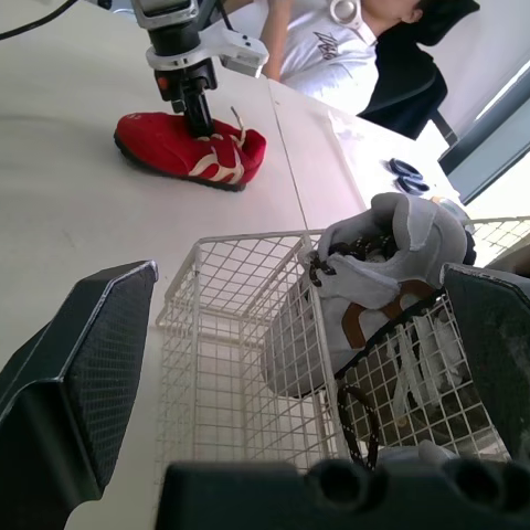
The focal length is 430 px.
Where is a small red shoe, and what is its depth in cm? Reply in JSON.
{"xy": [154, 140], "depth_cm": 42.1}
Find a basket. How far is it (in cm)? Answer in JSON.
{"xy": [213, 364], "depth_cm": 35.5}
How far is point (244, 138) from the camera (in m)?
0.472
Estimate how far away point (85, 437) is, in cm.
6.4
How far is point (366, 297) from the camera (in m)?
0.238
